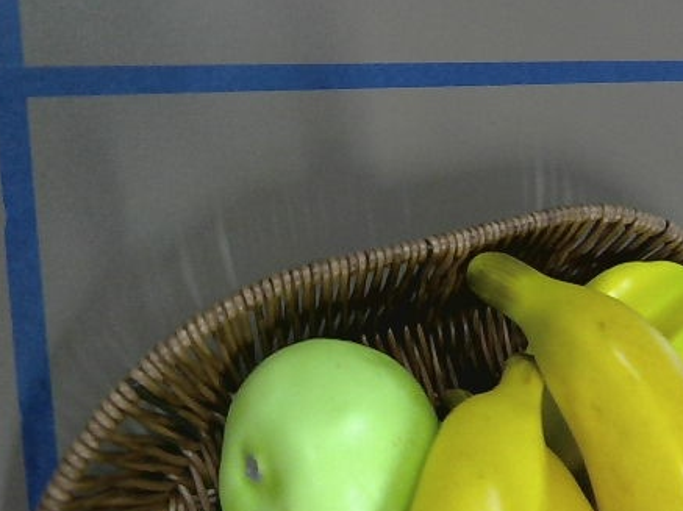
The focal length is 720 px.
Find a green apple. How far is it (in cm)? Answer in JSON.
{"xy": [330, 424], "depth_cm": 19.8}
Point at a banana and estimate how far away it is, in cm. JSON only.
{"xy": [633, 403], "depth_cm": 19.8}
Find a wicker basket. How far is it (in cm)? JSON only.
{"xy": [128, 505], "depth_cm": 22.7}
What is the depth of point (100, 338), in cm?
24.1
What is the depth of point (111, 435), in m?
0.21
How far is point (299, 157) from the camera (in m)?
0.27
